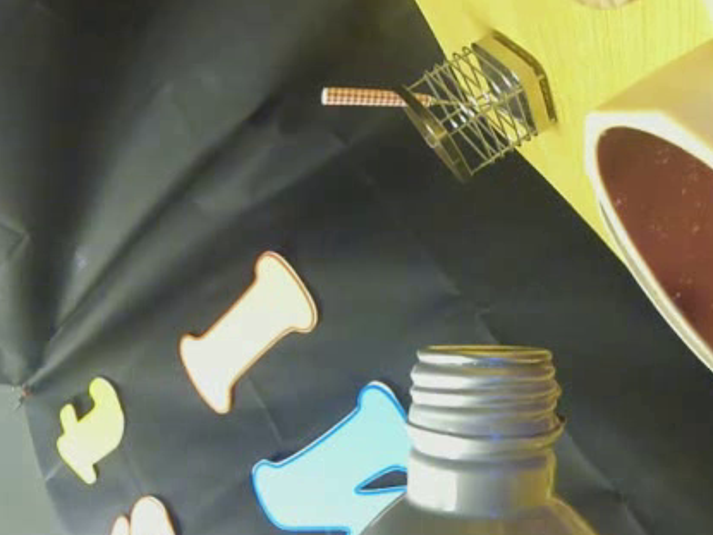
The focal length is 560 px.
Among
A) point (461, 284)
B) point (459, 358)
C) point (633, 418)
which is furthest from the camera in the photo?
point (461, 284)

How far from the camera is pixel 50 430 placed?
3.866 ft

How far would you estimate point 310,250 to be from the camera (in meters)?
0.87

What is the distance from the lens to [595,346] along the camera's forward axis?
1.912 ft

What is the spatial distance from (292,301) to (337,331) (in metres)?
0.10

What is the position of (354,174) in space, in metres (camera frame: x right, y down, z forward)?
(-0.007, -0.168, 0.883)

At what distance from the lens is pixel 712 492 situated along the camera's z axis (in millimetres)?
451

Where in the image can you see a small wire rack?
[480,107]

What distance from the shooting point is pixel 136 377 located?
3.349 ft

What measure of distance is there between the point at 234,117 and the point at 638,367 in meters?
0.74

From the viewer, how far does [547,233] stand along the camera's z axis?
668 millimetres

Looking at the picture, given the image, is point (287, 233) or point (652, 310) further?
point (287, 233)

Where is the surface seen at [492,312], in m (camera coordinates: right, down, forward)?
(0.164, 0.061, 0.667)

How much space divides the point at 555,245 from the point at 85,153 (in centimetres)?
77.7

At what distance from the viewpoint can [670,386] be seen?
520 mm

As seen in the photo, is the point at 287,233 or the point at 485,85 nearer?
the point at 485,85

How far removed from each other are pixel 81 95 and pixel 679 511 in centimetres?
105.4

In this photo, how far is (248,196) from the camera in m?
0.99
